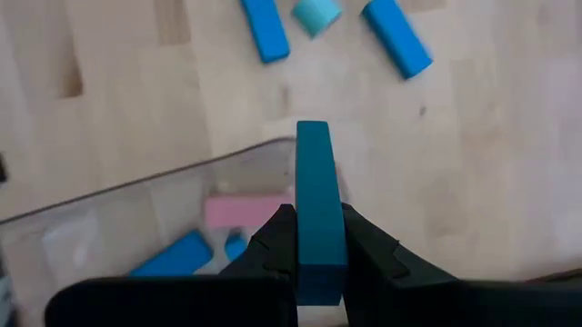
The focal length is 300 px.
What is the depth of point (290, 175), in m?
0.27
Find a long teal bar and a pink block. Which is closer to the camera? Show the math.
Long teal bar: at (316, 200), depth ≈ 9.4 cm
Pink block: at (246, 211), depth ≈ 25.0 cm
Compare the depths: 9.4 < 25.0
Closer: long teal bar
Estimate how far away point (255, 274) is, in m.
0.06
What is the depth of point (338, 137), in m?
0.27
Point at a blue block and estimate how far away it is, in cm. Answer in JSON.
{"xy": [173, 254], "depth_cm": 24.7}
